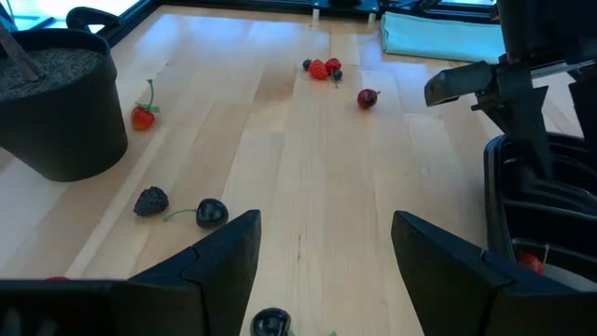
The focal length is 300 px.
If only the right half of the picture were blacked out, would the blackberry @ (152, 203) be mostly blacked out too? Answer: no
For the slowest grab of the small strawberry @ (142, 115), should the gripper parked at the left or right edge of the picture be used? Answer: right
